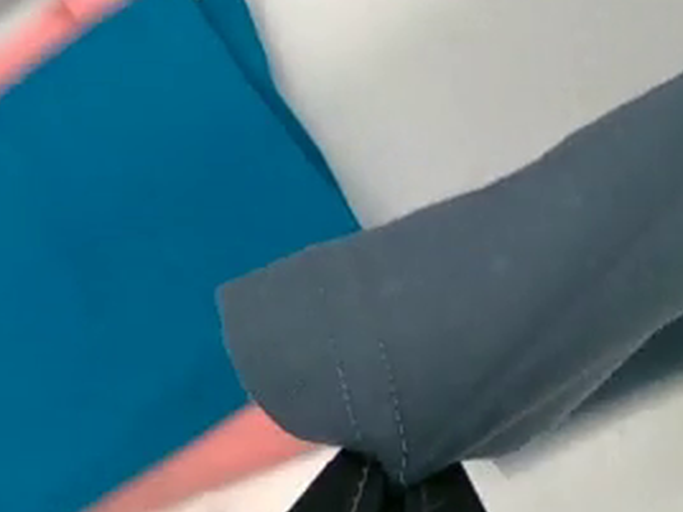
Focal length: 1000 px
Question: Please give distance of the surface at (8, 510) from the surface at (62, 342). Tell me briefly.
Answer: About 3.0 inches.

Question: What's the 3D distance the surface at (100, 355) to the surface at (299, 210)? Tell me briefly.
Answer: They're about 4.1 inches apart.

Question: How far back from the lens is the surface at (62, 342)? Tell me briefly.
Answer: Depth: 17.3 inches.

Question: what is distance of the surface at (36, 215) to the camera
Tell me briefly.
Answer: Estimated at 17.9 inches.

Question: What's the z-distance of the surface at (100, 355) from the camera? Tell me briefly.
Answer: Roughly 17.1 inches from the viewpoint.

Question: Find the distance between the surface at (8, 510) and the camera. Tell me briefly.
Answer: Roughly 17.0 inches.

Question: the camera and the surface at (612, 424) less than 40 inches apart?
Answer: Yes.

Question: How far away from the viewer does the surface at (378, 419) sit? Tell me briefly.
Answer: The depth is 5.7 inches.

